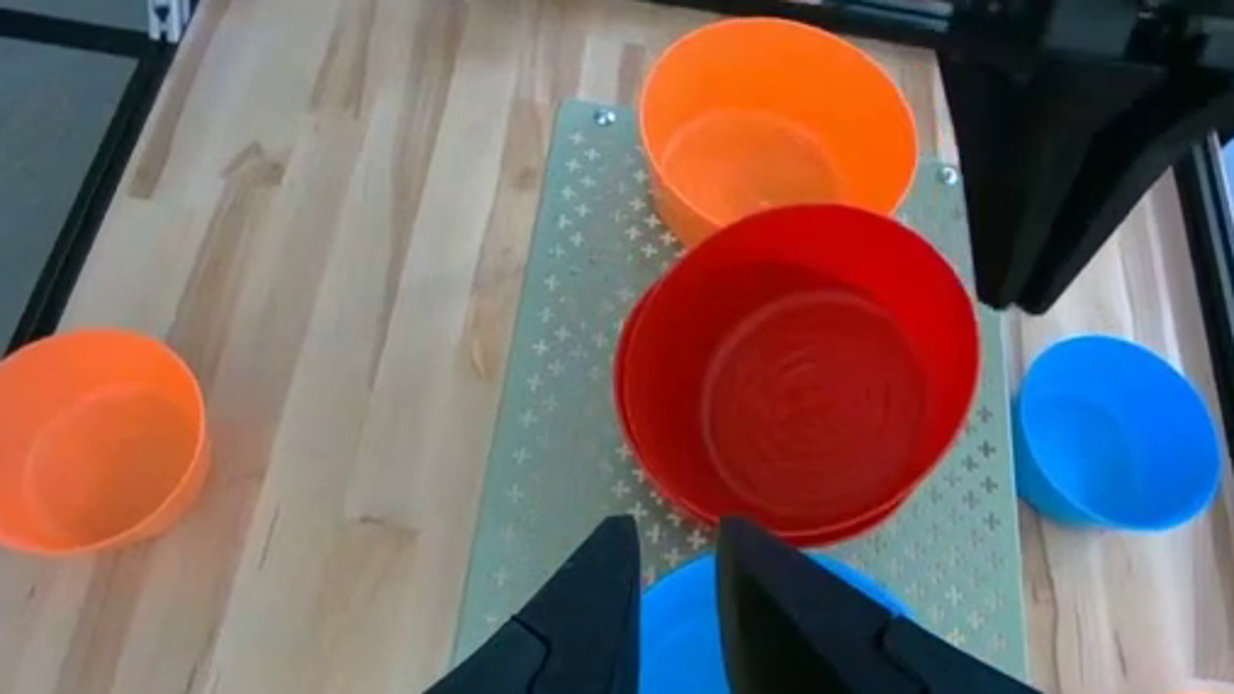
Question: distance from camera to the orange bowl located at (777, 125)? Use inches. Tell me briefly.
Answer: Depth: 14.8 in.

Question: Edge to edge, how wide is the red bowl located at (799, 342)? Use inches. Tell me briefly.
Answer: 5.0 in or so.

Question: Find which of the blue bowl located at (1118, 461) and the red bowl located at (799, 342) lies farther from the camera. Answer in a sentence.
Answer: That would be the blue bowl.

